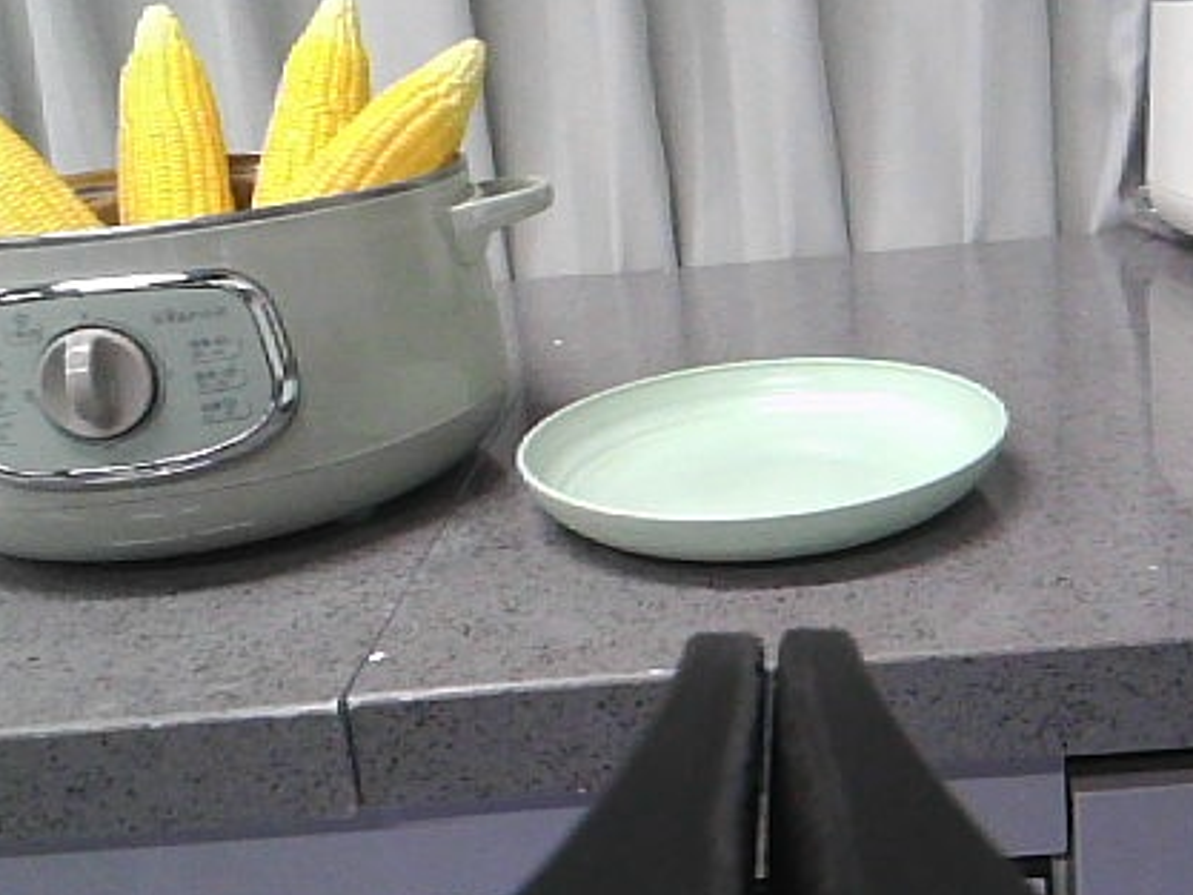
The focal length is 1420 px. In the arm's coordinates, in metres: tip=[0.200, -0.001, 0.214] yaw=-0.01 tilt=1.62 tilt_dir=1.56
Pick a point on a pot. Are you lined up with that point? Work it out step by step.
Pot: at (173, 384)
Where the gripper would land if it went straight down: below the picture
Gap right in the picture ≈ -0.212 m
Gap up in the picture ≈ 0.376 m
Picture right, in the arm's axes = (cos(yaw), sin(yaw)) = (cos(-0.01), sin(-0.01)) = (1.000, -0.010)
Picture up, in the arm's axes = (-sin(yaw), cos(yaw)) = (0.010, 1.000)
Move = gap right * picture right + gap up * picture up = -0.212 * (1.000, -0.010) + 0.376 * (0.010, 1.000) = (-0.208, 0.378) m
New position = tip + move = (0.200, -0.001) + (-0.208, 0.378) = (-0.008, 0.377) m
Distance to move = sqrt((-0.208)^2 + 0.378^2) = 0.431 m
Lined up (within 0.02 m)? 0.431 >= 0.02, so no
